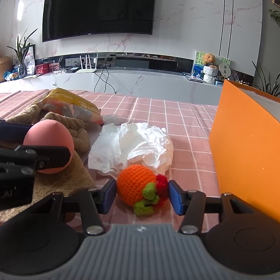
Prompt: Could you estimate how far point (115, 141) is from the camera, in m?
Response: about 0.210 meters

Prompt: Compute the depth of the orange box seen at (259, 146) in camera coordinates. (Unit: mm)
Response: about 110 millimeters

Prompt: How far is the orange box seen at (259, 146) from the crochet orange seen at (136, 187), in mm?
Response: about 112 millimeters

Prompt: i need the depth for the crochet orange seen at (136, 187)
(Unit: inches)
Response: about 5.1 inches

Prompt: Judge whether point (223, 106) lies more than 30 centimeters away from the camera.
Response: no

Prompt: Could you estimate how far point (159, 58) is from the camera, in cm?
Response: about 147.1 centimeters

